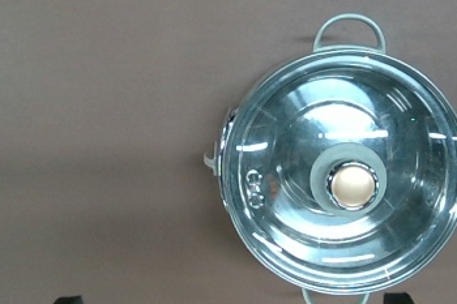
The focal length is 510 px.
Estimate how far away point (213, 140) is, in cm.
61.7
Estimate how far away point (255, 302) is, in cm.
62.7
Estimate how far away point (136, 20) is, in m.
0.611
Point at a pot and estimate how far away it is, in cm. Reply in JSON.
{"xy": [338, 162], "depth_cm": 45.9}
